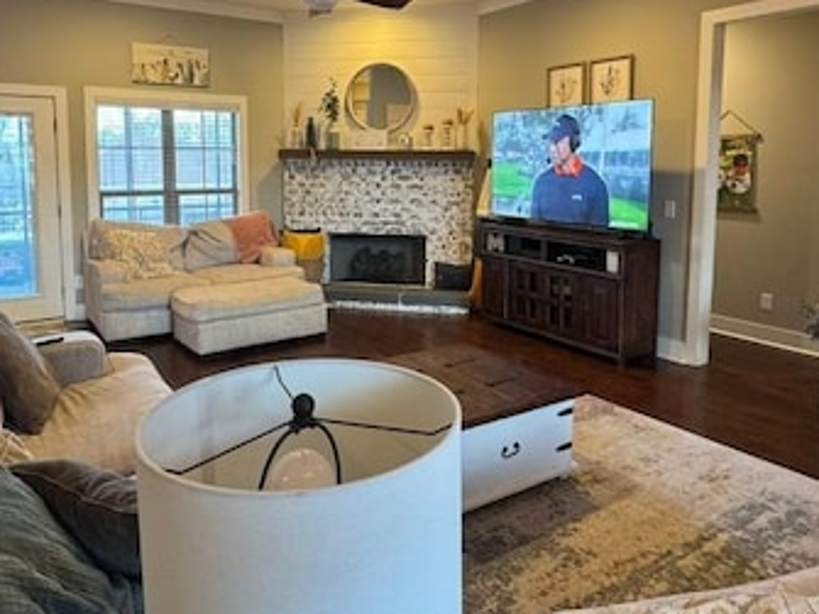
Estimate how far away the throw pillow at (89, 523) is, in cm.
118.9
